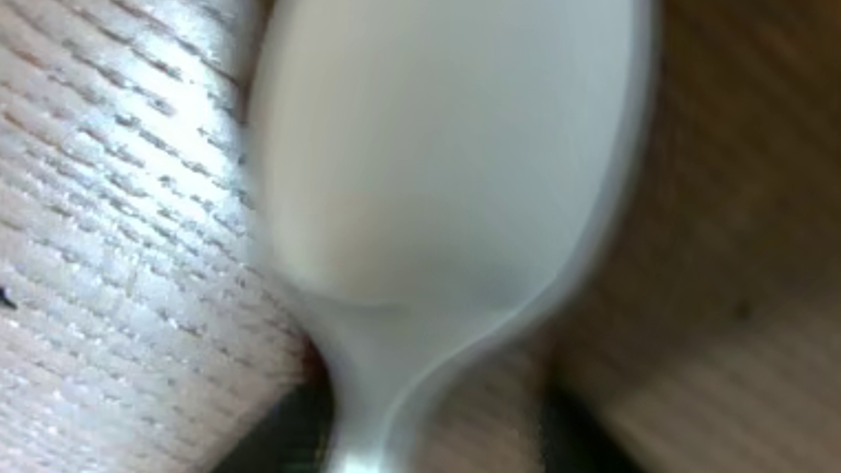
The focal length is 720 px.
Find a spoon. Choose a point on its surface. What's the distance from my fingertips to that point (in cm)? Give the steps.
Where the fingertips would meet: at (413, 421), depth ~ 9.5 cm
Spoon: at (451, 91), depth ~ 7.4 cm
Ahead = object depth - fingertip depth = 7.4 - 9.5 = -2.1 cm
Right of the fingertips ~ 0.4 cm
Down from the fingertips ~ -4.1 cm
Straight-line distance = sqrt(ahead**2 + right**2 + down**2) = sqrt((-2.1)**2 + 0.4**2 + (-4.1)**2) = 4.6 cm
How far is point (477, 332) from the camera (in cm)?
9.0
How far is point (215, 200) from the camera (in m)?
0.082
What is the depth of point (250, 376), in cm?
9.6
